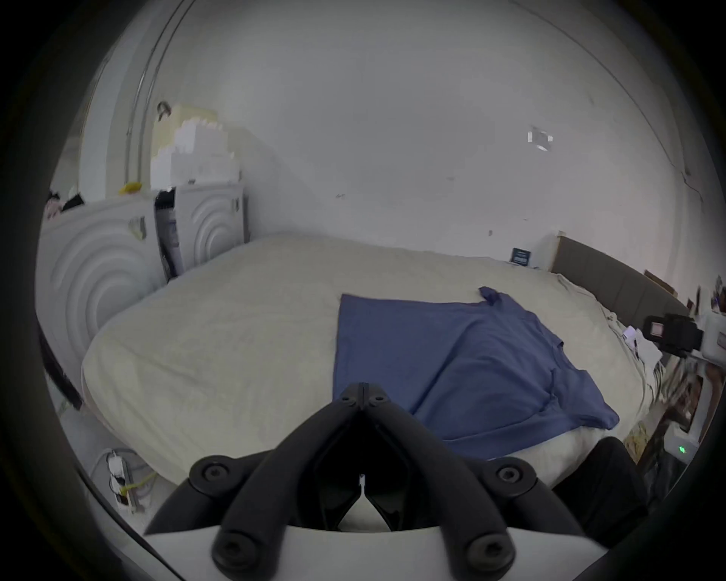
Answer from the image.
From where this photo was taken, how far away is the spot at pixel (281, 116)?
A) 147.1 cm B) 96.5 cm
B
Depth of the spot at pixel (431, 216) minus depth of the spot at pixel (228, 439)?
A) 51.4 cm B) 100.3 cm C) 26.3 cm
B
Estimate the distance between the camera and the spot at pixel (250, 274).
A) 41.7 cm B) 63.7 cm
B
